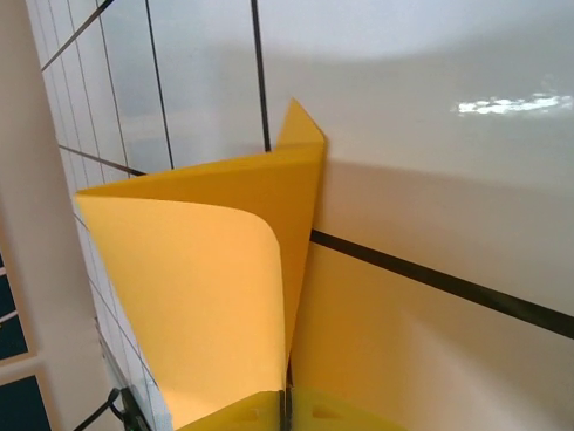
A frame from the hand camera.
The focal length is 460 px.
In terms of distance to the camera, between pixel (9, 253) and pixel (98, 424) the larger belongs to pixel (9, 253).
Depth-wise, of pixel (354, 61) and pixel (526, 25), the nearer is pixel (526, 25).
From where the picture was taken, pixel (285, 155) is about 0.12 metres away.
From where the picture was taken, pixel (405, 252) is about 0.10 metres away.
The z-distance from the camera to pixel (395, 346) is 0.11 metres.
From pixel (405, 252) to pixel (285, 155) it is 0.04 metres.
